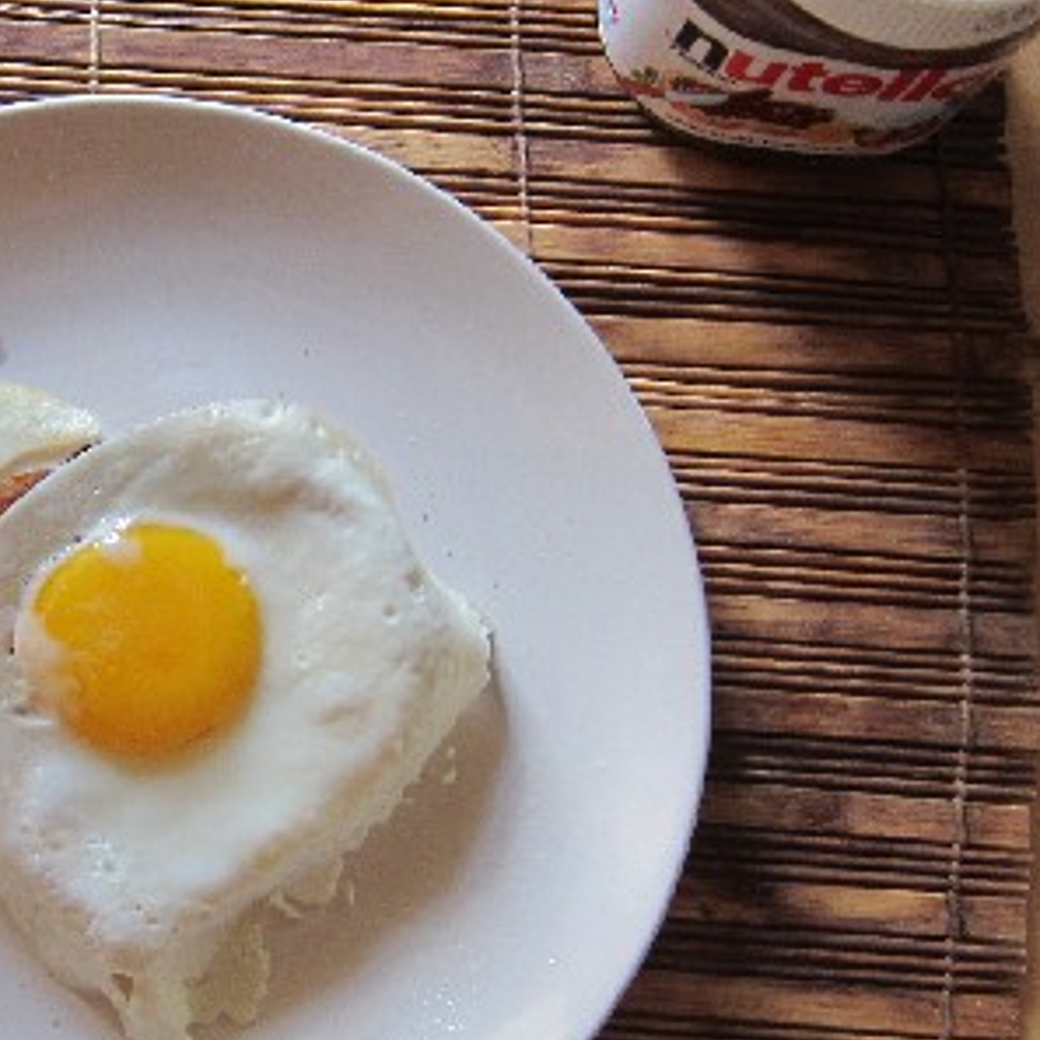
depth reading for the spot at pixel (x=243, y=968): 59.4cm.
measured depth of the bamboo placemat at (x=800, y=915): 61.1cm.
Euclidean distance the fried egg at (x=183, y=698) to the spot at pixel (x=243, y=968): 5.7cm.
true distance the bamboo placemat at (x=800, y=915) to the spot at pixel (x=372, y=502): 12.8cm.
